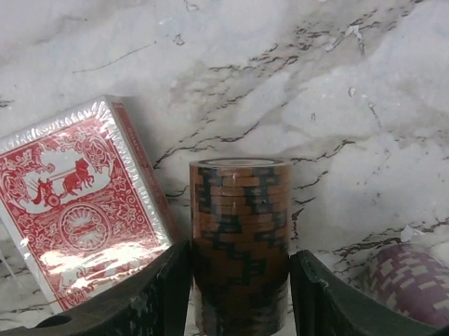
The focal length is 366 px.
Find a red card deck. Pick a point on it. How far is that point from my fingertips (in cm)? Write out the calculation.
Where the fingertips would meet: at (243, 259), depth ≈ 14.9 cm
Red card deck: at (74, 209), depth ≈ 15.0 cm
Ahead = object depth - fingertip depth = 15.0 - 14.9 = 0.1 cm
Right of the fingertips ≈ -7.0 cm
Down from the fingertips ≈ -2.0 cm
Total distance = √(ahead² + right² + down²) = √(0.1² + (-7.0)² + (-2.0)²) = 7.3 cm
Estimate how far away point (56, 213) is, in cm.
15.1
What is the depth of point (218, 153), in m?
0.161
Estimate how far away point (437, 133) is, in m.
0.156
